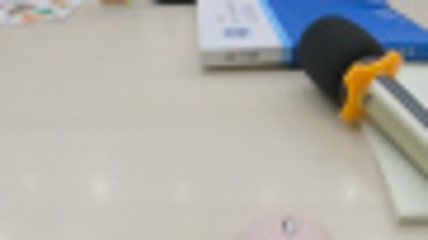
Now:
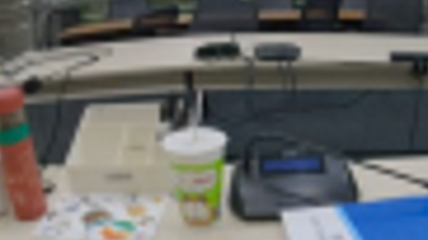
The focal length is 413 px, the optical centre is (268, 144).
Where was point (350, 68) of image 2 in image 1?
out of view
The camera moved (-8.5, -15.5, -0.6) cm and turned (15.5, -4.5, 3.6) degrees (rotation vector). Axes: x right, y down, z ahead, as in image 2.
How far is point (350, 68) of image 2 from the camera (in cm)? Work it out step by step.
Match in image 1: out of view, so can't triangulate
Depth by eye ~ 172.4 cm
